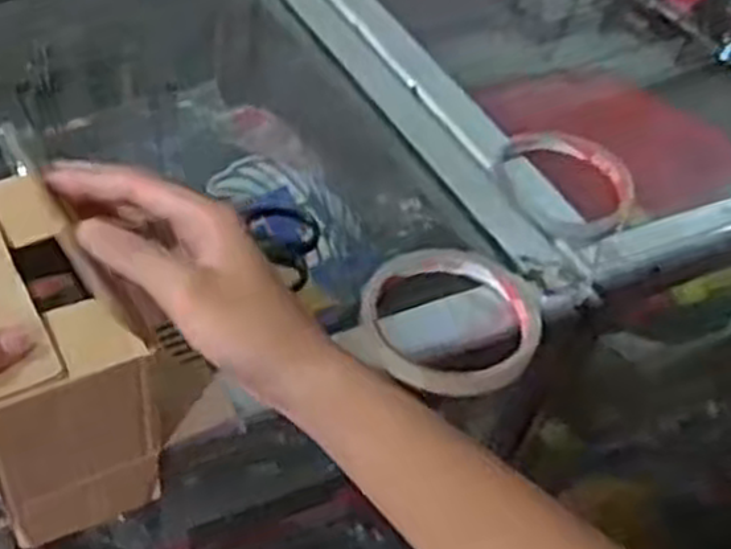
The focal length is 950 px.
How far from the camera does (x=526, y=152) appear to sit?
2.152ft

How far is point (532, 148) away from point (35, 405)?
39.5 cm

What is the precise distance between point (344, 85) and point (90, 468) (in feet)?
1.14

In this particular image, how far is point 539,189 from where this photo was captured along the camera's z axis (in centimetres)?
64.3

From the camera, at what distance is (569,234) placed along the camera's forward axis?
61.3 cm

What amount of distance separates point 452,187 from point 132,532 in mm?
281

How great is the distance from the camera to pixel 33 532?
16.90 inches

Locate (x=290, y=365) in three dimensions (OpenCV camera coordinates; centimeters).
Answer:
(-3.2, 3.7, 38.6)

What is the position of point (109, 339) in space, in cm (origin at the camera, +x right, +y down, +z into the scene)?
(-11.0, 2.8, 39.1)

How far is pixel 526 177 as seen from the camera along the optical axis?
64.6cm

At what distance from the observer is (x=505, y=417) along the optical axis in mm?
656

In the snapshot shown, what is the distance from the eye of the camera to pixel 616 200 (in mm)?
634

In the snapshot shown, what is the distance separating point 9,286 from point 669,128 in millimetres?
617

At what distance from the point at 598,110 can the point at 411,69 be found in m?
0.25

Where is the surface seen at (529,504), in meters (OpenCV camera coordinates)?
(0.059, 0.090, 0.394)

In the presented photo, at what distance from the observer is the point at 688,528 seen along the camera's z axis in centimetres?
131.6

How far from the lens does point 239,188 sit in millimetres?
660
